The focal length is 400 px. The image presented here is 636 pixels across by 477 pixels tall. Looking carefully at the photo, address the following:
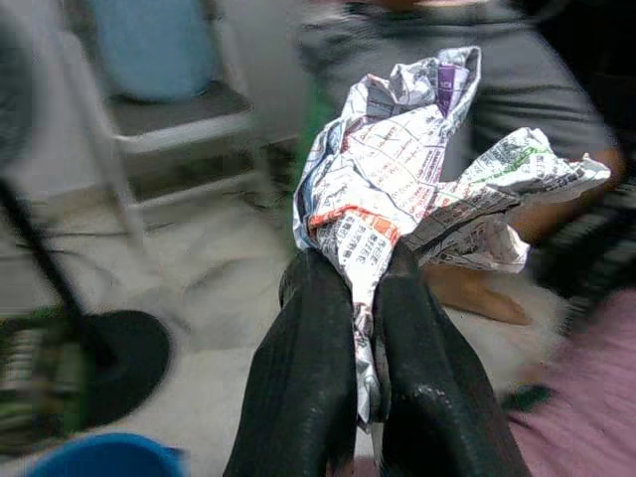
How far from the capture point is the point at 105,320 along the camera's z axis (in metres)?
0.963

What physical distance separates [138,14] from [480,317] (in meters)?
1.130

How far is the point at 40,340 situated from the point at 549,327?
114.4 centimetres

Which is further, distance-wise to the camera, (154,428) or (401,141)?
(154,428)

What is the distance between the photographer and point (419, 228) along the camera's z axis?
0.102 meters

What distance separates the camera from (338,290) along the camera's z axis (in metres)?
0.070

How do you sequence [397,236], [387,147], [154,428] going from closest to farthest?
[397,236], [387,147], [154,428]

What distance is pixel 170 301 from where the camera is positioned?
1.027m

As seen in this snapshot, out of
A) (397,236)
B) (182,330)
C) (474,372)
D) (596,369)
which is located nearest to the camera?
(474,372)

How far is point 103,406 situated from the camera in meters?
0.835

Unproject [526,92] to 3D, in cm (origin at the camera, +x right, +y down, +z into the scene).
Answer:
(34.3, -23.8, 66.0)

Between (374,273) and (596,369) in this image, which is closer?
(374,273)

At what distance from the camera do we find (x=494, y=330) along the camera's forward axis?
98.2cm

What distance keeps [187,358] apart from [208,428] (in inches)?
6.59

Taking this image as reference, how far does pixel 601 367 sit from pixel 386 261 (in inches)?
19.49

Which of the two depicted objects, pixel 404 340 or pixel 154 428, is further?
pixel 154 428

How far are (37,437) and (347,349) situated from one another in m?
0.968

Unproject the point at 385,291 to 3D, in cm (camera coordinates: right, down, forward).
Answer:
(1.2, 0.9, 7.0)

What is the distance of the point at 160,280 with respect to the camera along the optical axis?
3.553 ft

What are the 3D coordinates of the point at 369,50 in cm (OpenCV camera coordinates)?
(8.0, -28.8, 61.8)

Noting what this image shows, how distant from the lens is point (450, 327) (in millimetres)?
67

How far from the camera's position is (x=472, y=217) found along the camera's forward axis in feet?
0.352

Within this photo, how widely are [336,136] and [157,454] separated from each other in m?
0.583
